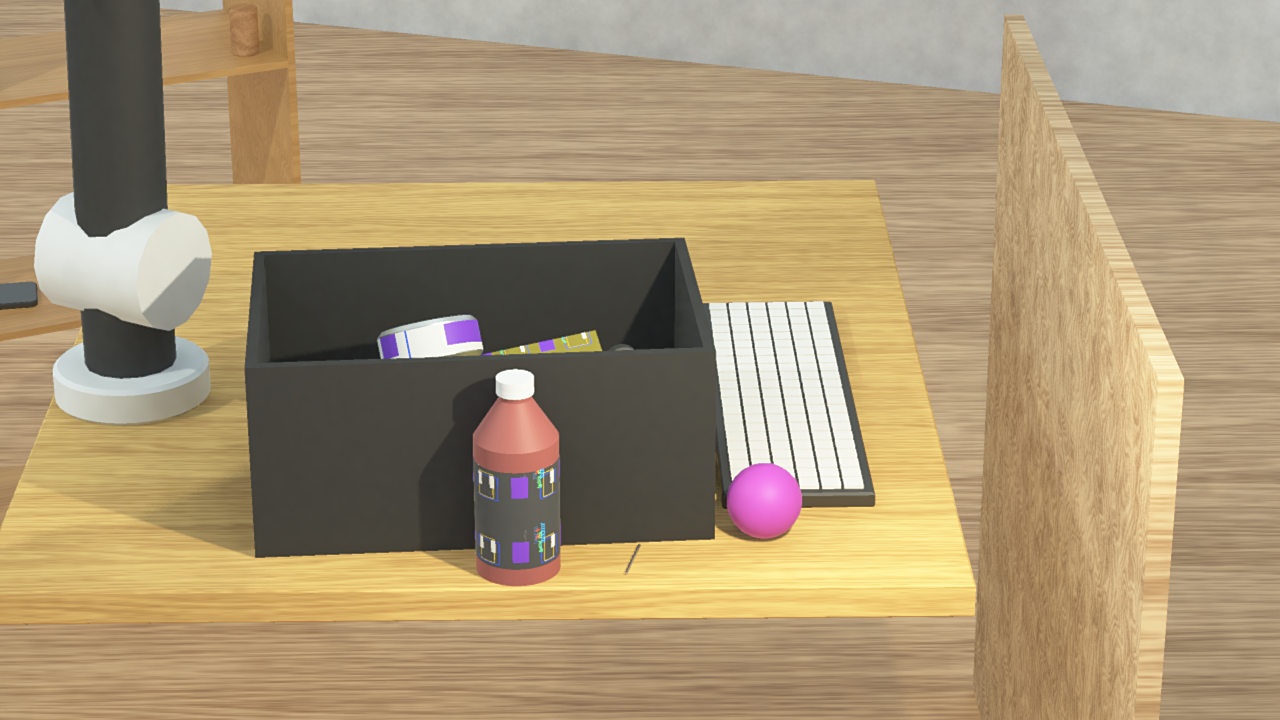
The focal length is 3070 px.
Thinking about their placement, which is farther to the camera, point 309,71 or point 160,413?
point 309,71

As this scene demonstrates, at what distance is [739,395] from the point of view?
9.146 ft

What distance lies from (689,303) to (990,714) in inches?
40.67

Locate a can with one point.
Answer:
[433, 339]

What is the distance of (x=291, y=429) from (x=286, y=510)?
0.073 meters

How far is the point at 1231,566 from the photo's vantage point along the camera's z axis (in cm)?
390.6

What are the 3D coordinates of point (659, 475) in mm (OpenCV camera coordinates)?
(16, 95, 2522)

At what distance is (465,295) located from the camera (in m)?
2.715

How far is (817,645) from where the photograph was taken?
3715 mm

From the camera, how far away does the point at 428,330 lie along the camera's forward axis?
2.527m

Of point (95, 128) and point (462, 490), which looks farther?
point (95, 128)

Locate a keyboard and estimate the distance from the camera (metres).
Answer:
(787, 400), 2.770 metres

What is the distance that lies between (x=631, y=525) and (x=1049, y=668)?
2.079 feet

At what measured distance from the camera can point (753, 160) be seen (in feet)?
17.500

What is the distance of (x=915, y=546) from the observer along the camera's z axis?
8.325 feet

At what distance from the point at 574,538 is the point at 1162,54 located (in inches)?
127.63

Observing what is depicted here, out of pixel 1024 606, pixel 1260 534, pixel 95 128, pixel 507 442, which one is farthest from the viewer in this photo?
pixel 1260 534

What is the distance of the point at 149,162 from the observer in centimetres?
271.1

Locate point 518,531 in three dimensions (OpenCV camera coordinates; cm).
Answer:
(-9.7, 13.7, 245.4)
